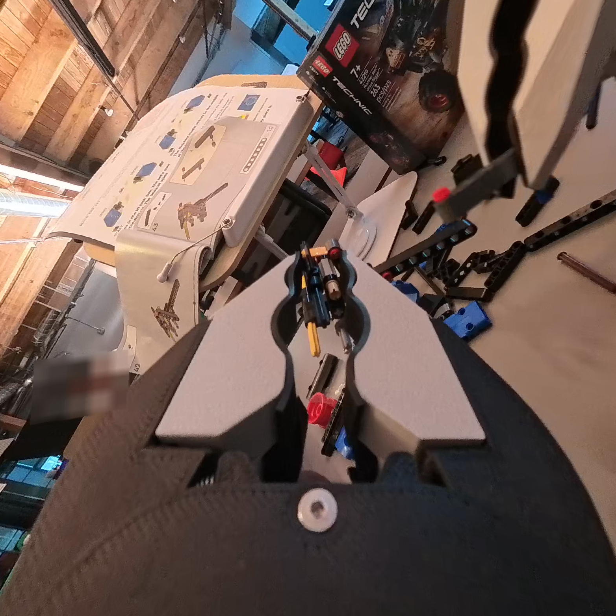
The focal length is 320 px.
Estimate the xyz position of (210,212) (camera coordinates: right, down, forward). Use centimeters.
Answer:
(-10.5, -10.5, 34.3)

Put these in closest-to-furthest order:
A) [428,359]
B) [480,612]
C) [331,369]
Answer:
[480,612] → [428,359] → [331,369]

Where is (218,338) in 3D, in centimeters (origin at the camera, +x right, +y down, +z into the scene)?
(-2.4, 0.8, 8.9)

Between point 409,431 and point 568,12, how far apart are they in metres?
0.126

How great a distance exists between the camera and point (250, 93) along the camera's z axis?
0.433 meters

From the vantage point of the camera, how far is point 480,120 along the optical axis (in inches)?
4.60

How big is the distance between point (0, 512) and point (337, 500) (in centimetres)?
104.5

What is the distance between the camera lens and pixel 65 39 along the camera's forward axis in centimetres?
345.1

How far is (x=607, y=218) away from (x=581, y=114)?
0.417 ft

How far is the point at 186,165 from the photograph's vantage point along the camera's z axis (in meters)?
0.399

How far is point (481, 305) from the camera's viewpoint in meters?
0.230

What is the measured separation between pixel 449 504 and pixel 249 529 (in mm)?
31

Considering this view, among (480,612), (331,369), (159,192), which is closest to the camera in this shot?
(480,612)

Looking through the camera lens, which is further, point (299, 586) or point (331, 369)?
point (331, 369)

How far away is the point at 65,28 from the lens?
3.425 m

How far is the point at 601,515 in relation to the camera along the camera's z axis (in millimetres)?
131

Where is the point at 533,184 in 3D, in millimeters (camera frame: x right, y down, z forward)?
(77, -42, 102)

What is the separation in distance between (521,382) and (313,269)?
0.459 ft

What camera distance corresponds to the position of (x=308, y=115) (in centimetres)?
38.8

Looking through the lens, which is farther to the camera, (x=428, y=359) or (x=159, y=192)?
(x=159, y=192)

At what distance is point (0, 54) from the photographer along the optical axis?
3.128 meters

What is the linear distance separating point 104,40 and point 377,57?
6.085m

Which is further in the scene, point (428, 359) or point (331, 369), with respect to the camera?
point (331, 369)
